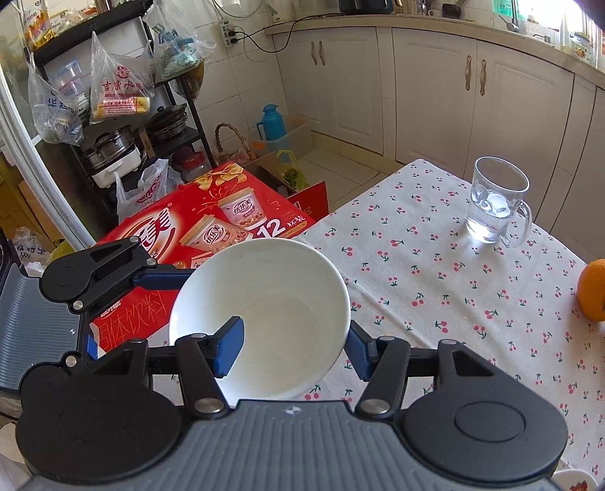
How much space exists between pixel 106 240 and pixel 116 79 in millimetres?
725

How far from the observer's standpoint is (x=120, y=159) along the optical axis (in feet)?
3.08

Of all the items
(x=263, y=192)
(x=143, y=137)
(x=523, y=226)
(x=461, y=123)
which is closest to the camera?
(x=523, y=226)

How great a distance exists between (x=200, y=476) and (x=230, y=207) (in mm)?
499

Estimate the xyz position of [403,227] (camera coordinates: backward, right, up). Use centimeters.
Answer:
(-36.5, 15.2, 4.4)

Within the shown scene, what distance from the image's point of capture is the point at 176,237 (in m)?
0.48

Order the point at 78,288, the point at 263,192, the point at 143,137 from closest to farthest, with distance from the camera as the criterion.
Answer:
the point at 78,288
the point at 263,192
the point at 143,137

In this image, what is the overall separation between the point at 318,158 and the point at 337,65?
1.940ft

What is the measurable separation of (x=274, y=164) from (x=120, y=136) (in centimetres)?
67.6

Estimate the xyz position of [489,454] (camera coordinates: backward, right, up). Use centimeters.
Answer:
(-3.4, 3.8, -3.8)

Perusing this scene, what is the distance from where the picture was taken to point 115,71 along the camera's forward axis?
726 mm

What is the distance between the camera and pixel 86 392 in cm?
5.0

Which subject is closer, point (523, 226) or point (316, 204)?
point (523, 226)

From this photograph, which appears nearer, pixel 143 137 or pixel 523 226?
pixel 523 226

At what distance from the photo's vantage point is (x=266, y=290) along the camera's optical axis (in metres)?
0.17

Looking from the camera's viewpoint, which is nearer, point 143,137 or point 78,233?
point 78,233

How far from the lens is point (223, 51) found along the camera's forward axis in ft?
4.04

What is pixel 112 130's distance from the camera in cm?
108.9

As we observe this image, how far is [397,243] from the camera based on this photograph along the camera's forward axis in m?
0.35

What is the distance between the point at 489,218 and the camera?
0.29 meters

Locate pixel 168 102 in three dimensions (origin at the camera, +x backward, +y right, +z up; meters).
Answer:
(-1.233, -0.670, 0.844)

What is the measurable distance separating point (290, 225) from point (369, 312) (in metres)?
0.21

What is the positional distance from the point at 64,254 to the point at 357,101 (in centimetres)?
145.9
